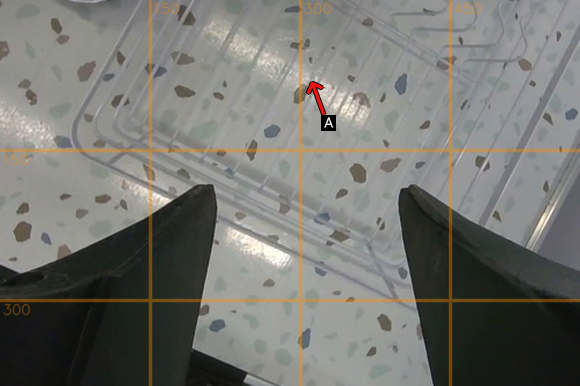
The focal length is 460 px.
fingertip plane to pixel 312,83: 9.5 inches
